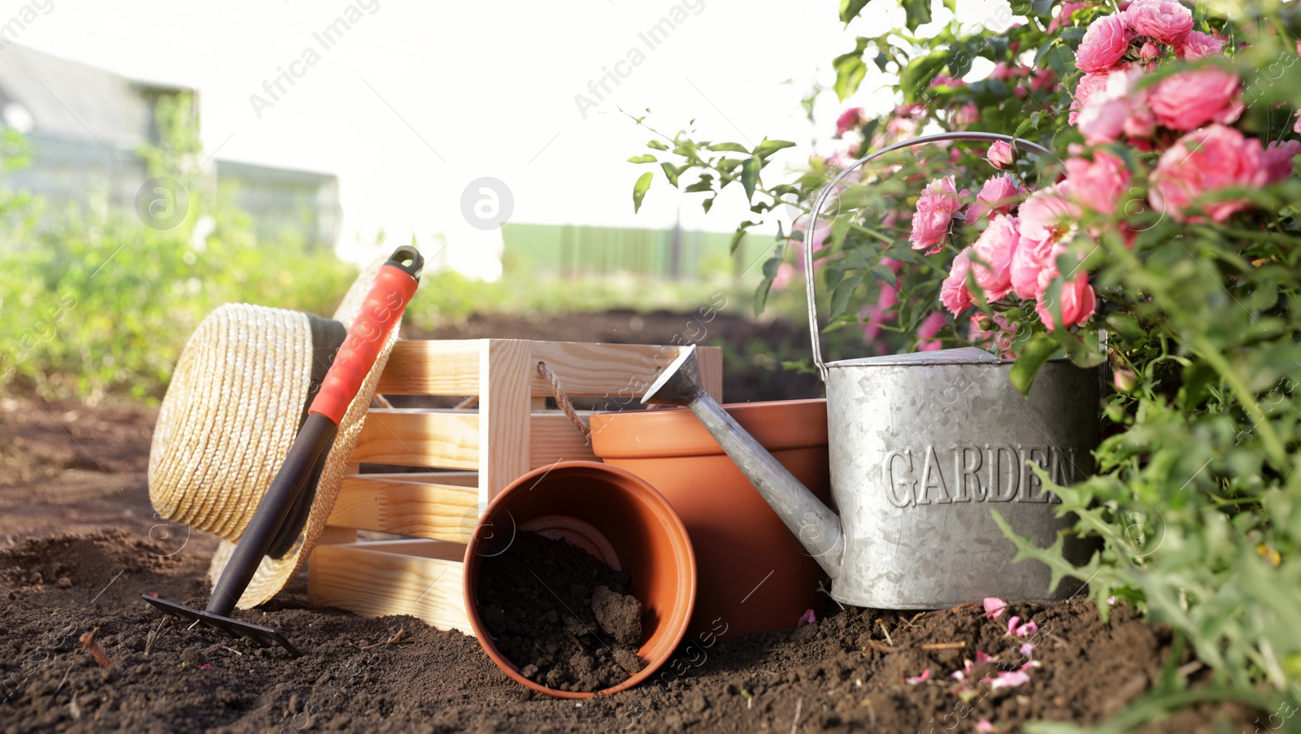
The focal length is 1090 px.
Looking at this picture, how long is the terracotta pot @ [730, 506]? 0.189m
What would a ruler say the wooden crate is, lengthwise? 0.386m
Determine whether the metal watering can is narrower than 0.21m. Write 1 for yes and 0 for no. 0
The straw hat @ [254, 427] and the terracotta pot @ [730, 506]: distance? 0.423m
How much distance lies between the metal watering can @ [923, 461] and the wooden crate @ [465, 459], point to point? 0.387m
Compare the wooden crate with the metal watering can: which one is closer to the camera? the metal watering can
